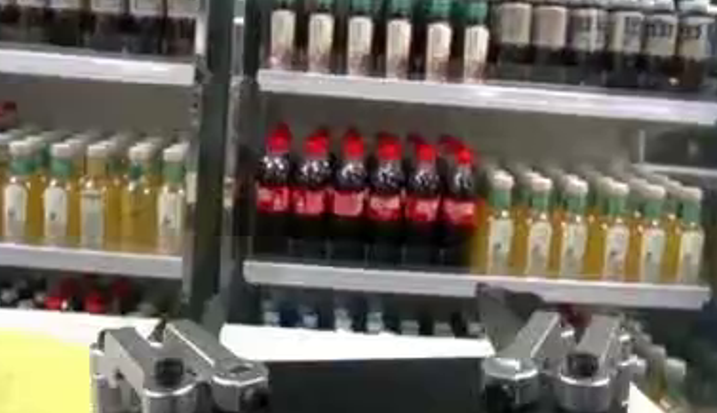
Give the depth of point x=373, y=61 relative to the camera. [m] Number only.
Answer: 1.21
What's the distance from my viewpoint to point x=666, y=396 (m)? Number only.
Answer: 1.26
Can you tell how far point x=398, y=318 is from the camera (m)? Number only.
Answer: 1.39
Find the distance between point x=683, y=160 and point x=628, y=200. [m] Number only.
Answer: 0.25
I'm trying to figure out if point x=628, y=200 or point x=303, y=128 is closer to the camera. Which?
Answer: point x=628, y=200
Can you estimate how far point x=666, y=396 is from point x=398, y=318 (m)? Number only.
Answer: 0.55
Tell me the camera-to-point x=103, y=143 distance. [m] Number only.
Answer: 1.20
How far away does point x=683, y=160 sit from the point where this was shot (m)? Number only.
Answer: 1.37
